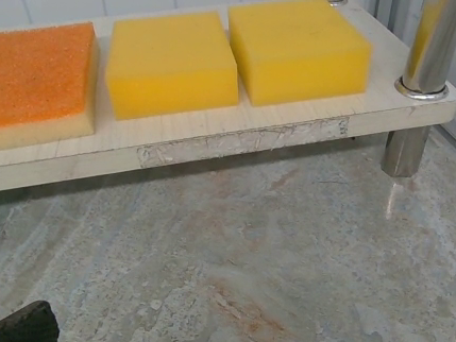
How far would the fingers have to move in a straight line to touch the yellow sponge at x=299, y=52?
Options: 47 mm | 171 mm | 89 mm
171 mm
How far left or right should I steer the arm to line up with the orange sponge at x=27, y=90?
Options: right by 123 mm | left by 123 mm
left by 123 mm
How far forward is the orange sponge at x=27, y=90, measured from the fingertips along where the gripper points?
Options: 146 mm | 312 mm
146 mm
